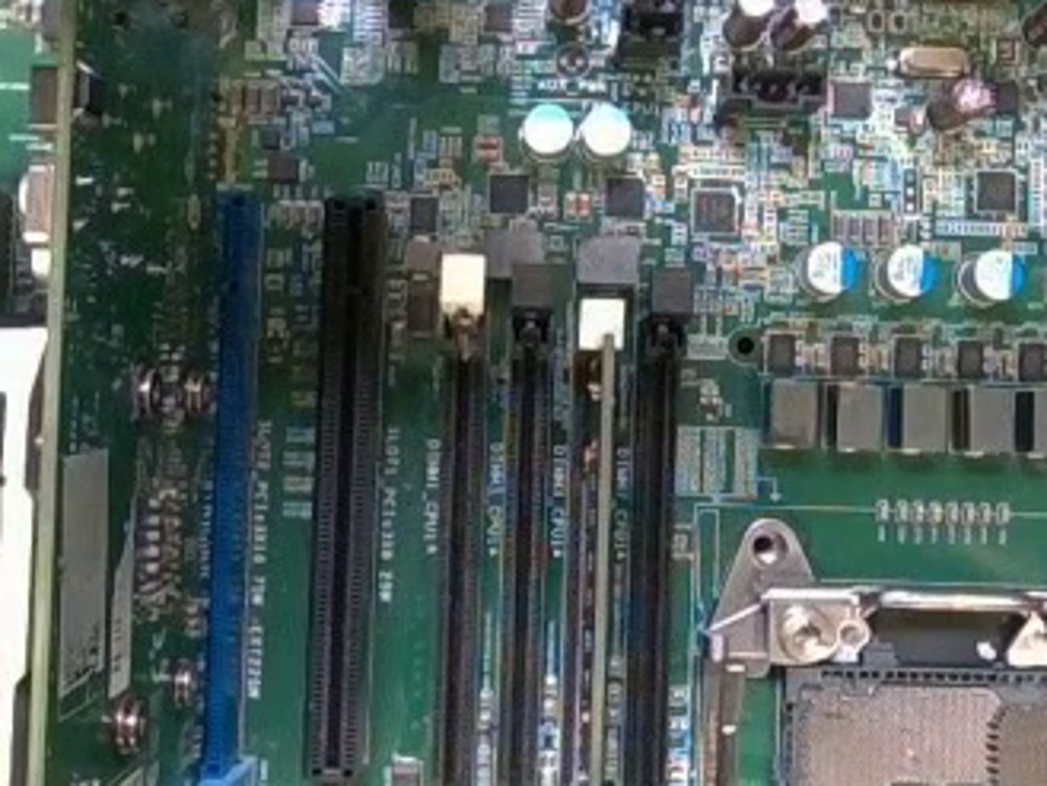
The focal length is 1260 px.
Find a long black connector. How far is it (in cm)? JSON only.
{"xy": [358, 227], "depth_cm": 19.9}
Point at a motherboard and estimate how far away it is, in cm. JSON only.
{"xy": [364, 405], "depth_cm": 19.9}
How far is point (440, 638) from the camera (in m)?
0.199
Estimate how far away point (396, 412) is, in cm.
20.1
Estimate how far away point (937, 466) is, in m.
0.201
